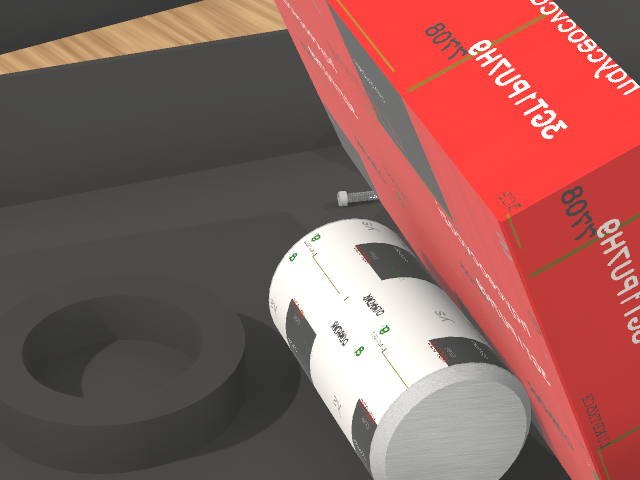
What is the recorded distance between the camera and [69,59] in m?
0.958

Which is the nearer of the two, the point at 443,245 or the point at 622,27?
the point at 443,245

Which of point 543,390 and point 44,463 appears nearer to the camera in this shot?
point 543,390

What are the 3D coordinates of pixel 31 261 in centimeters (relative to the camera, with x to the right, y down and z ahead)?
(-14.1, 1.1, 74.4)

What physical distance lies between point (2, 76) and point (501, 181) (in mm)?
395

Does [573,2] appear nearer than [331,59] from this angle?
No

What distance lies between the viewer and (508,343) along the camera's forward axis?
21.44 inches

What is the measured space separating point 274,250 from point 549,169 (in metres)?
0.337

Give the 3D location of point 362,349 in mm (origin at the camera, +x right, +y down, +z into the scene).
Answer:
(16, 42, 577)

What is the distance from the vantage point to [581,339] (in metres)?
0.461

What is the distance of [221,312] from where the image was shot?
0.660 metres

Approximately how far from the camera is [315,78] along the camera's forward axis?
0.707 meters

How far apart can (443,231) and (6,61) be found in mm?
484

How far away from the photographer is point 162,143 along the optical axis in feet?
2.643

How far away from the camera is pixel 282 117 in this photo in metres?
0.824

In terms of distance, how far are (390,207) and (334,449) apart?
0.422 feet

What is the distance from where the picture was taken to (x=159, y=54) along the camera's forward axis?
0.780 meters
